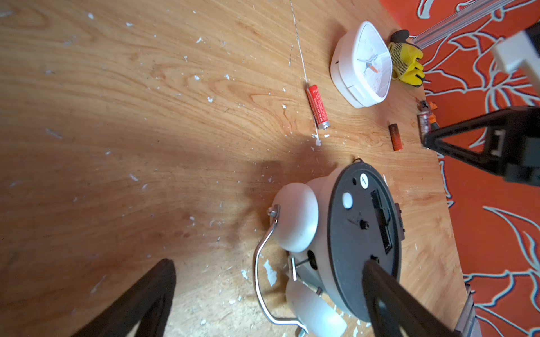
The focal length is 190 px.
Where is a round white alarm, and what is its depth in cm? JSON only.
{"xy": [360, 67], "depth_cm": 25.2}
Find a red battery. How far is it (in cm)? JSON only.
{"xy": [315, 101], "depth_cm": 21.9}
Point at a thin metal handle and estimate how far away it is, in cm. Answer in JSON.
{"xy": [280, 321], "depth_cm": 13.4}
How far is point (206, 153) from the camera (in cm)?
14.1
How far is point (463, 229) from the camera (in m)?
0.554
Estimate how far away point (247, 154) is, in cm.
16.3
